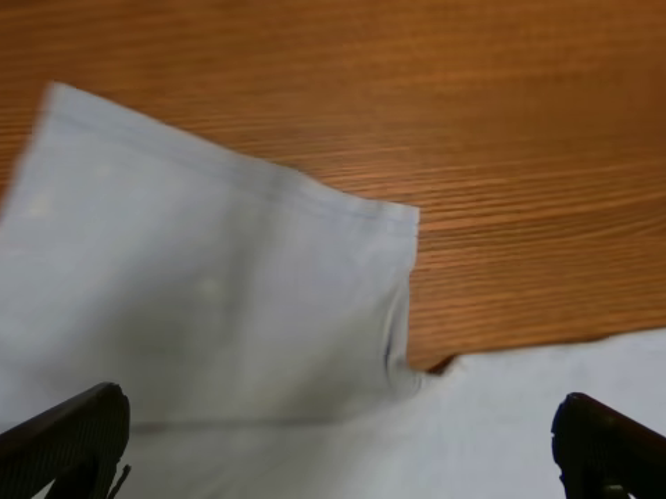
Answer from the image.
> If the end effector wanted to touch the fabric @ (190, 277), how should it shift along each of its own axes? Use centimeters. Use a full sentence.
In the end effector's own frame, reaching the fabric @ (190, 277) takes a move of 7.6 cm to the left, 3.8 cm down and 12.4 cm forward.
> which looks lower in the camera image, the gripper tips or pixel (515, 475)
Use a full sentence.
In the camera image, pixel (515, 475) appears lower than the gripper tips.
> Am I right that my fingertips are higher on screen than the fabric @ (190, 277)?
Nope.
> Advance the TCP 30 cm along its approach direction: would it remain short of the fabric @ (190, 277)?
Nope
